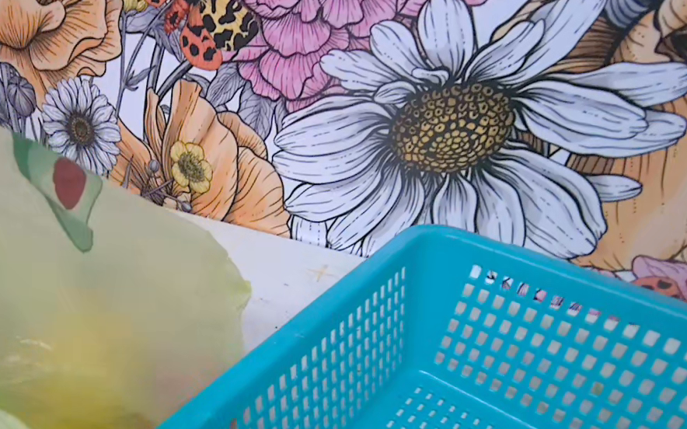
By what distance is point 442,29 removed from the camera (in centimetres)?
54.2

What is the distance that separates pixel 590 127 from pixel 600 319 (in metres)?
0.201

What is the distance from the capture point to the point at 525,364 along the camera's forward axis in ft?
1.347

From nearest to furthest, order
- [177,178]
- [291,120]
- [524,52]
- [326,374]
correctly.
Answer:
[326,374] < [524,52] < [291,120] < [177,178]

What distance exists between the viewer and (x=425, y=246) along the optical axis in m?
0.421

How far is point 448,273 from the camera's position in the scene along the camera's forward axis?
0.427m

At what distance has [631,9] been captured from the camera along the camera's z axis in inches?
20.18

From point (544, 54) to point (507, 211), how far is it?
0.425 feet

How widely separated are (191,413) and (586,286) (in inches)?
10.97

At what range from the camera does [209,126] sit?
0.624 metres

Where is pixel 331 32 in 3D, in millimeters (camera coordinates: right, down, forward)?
(-21, -157, 562)

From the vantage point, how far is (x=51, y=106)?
668 millimetres

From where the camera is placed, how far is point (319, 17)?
56.0 centimetres

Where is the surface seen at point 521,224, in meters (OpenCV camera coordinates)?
(0.160, 0.017, 0.585)

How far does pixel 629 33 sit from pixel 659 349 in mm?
245

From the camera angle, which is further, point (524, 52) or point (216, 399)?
point (524, 52)

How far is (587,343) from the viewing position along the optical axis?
0.396 m

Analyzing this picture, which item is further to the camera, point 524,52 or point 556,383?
point 524,52

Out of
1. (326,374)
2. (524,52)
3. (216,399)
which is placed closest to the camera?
(216,399)

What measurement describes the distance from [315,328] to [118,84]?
0.471 m

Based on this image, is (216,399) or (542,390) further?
(542,390)

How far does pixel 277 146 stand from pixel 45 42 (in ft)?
1.071

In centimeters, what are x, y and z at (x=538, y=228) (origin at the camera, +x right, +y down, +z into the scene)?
(17.4, 2.1, 58.3)
